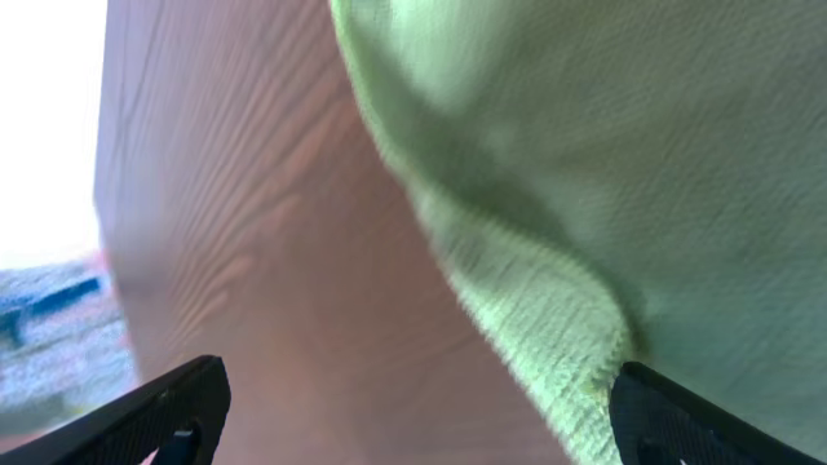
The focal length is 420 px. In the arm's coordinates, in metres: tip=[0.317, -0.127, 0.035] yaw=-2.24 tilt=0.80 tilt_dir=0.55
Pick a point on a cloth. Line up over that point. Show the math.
Cloth: pixel (598, 128)
Going straight down, the gripper lands at: (514, 325)
Offset right in the picture ≈ 0.017 m
Offset up in the picture ≈ 0.057 m
Picture right, in the arm's axes = (cos(yaw), sin(yaw)) = (cos(-2.24), sin(-2.24)) = (-0.620, -0.784)
Picture up, in the arm's axes = (-sin(yaw), cos(yaw)) = (0.784, -0.620)
Move = offset right × picture right + offset up × picture up = 0.017 × (-0.620, -0.784) + 0.057 × (0.784, -0.620) = (0.034, -0.049) m
Target = tip + move = (0.317, -0.127) + (0.034, -0.049) = (0.351, -0.176) m
Length of the move = √(0.034² + (-0.049)²) = 0.060 m
Lined up before the move (within 0.02 m)? 0.060 ≥ 0.02, so no
